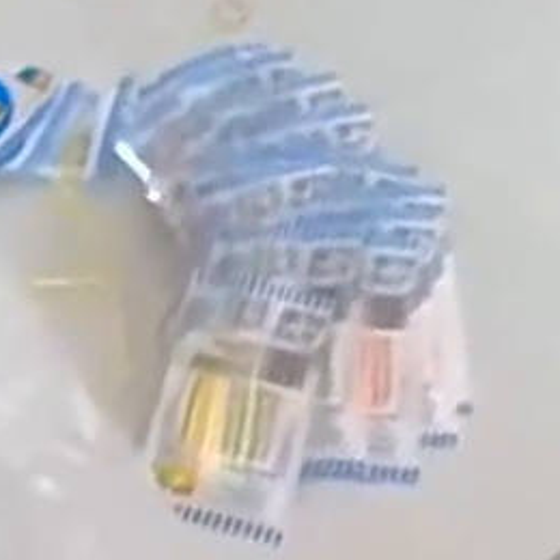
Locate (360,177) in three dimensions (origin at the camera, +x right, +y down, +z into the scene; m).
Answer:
(0.036, -0.045, 0.626)

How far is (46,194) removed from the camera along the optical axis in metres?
0.668

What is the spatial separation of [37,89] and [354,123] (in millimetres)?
163

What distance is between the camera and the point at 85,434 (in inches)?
19.65

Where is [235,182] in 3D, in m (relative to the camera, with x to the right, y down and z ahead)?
(-0.019, -0.043, 0.611)

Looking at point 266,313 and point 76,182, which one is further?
point 76,182

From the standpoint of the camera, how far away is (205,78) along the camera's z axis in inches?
25.26

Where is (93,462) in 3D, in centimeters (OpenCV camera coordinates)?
(-6.5, 6.4, 49.8)

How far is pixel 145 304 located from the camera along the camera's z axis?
63.0cm

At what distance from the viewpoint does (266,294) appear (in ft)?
1.931

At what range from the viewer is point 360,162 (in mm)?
627

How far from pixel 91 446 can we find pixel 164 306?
0.138 metres

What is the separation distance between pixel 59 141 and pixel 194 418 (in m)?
0.170

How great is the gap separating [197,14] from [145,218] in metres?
0.148

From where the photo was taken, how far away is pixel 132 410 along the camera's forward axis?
23.62 inches

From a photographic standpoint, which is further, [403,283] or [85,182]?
[85,182]

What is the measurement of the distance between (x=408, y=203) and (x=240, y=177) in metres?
0.077

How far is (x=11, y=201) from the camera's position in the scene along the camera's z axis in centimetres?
66.2

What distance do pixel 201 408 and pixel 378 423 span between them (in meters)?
0.075

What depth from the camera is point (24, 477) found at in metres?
0.479
